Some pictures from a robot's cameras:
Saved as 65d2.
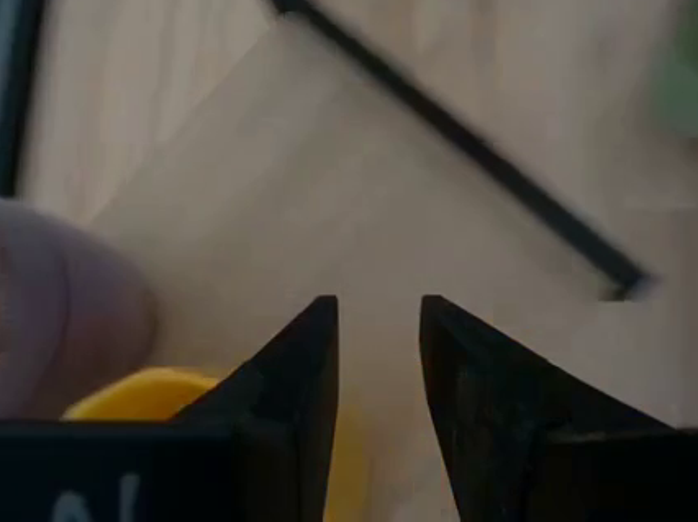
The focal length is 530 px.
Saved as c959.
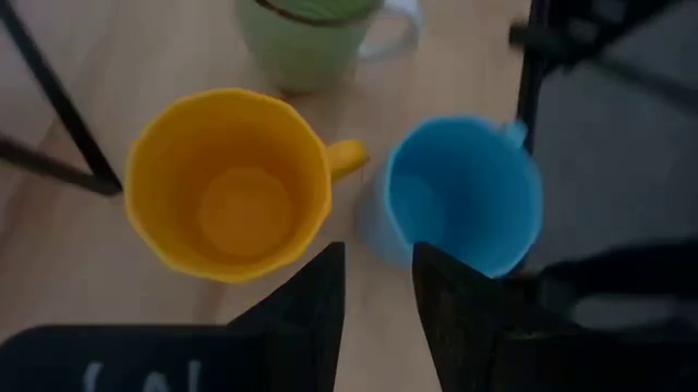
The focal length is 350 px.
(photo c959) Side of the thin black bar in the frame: left.
